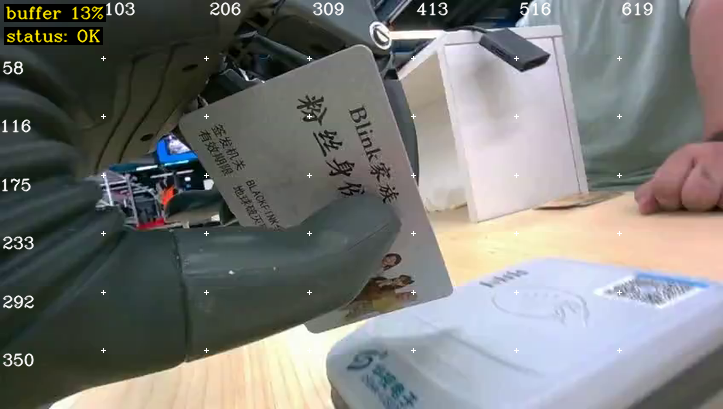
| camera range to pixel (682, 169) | 32.3 centimetres |
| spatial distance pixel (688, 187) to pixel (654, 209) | 4.2 centimetres |
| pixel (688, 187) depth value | 31.2 centimetres |
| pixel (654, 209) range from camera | 34.9 centimetres |
